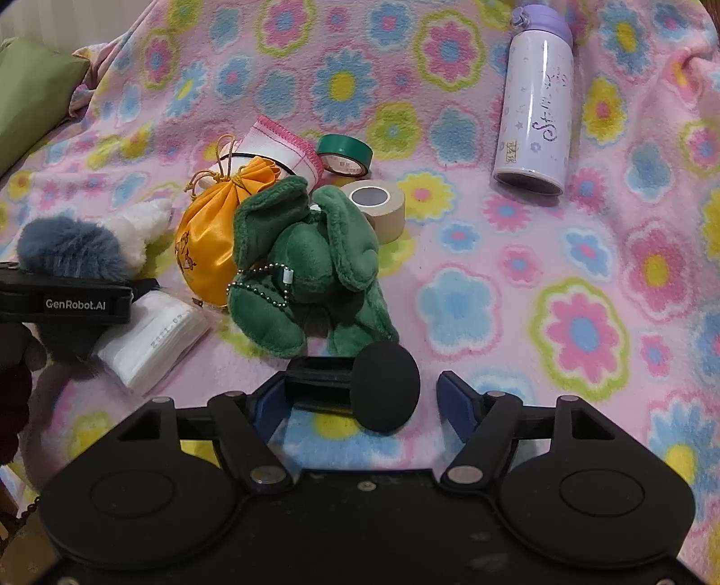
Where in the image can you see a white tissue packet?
[153, 342]

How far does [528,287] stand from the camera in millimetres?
189

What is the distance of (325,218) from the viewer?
0.471ft

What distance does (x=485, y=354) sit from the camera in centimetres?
16.3

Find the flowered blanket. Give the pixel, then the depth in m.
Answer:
(540, 270), 0.197 m

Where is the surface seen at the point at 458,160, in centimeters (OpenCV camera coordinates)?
(8.0, -12.3, 27.8)

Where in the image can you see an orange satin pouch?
[212,243]

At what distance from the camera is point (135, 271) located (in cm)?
18.2

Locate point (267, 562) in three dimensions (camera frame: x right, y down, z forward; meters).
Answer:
(-0.015, 0.038, 0.035)

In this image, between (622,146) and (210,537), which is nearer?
(210,537)

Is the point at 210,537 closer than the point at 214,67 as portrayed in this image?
Yes

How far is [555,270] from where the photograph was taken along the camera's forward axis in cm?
19.5

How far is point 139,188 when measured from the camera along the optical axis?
28.6 centimetres

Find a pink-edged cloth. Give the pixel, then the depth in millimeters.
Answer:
[288, 149], 229 millimeters

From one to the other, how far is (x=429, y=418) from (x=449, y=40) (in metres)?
0.302

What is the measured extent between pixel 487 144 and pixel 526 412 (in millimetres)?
258

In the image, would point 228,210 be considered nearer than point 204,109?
Yes

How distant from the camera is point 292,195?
13.5cm

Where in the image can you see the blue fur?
[68, 248]

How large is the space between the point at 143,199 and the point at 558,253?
37.5 centimetres

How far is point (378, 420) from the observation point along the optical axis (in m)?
0.128

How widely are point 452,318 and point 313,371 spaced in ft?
0.274

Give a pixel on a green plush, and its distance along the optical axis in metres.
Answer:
(311, 266), 0.134 metres
